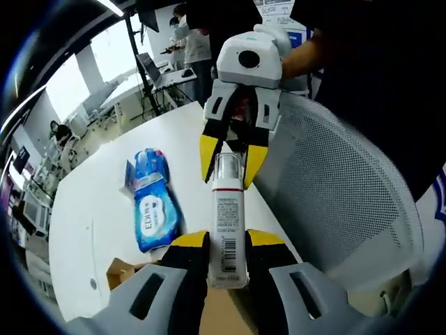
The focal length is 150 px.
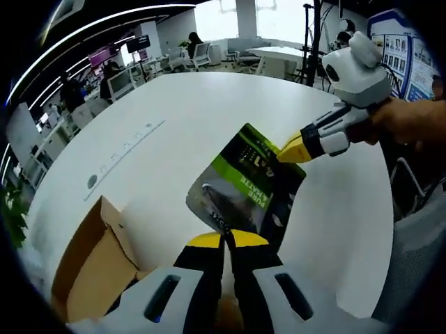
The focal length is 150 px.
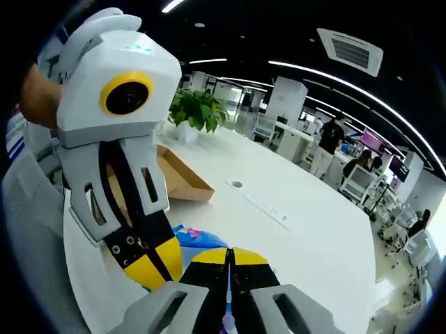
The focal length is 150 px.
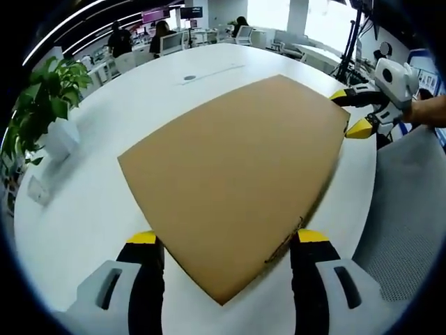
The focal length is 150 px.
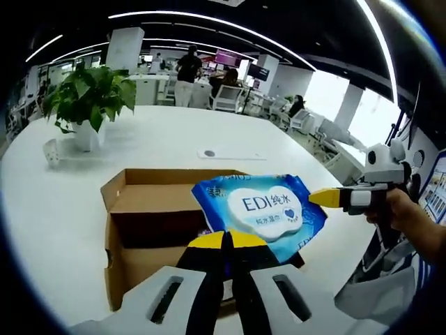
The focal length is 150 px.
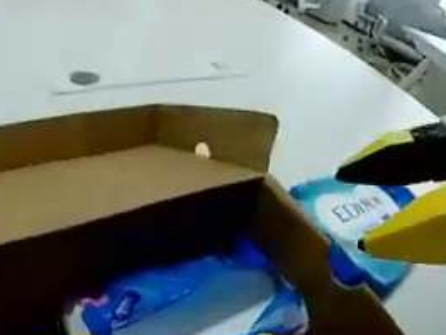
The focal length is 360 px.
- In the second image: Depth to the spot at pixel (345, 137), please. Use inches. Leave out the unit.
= 4.5
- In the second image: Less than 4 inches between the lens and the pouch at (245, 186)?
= No
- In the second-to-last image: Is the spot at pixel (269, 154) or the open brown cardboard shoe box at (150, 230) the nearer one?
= open brown cardboard shoe box at (150, 230)
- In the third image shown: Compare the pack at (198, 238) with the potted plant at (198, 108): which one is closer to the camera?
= pack
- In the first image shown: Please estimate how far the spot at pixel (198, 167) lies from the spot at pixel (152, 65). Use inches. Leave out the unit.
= 34.0
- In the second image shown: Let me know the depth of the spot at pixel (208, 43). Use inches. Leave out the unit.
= 94.3
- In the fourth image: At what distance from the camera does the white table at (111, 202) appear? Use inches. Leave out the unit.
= 7.2
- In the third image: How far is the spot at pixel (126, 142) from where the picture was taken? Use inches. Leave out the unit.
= 3.2
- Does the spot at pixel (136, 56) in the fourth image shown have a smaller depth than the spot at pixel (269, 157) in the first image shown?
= No
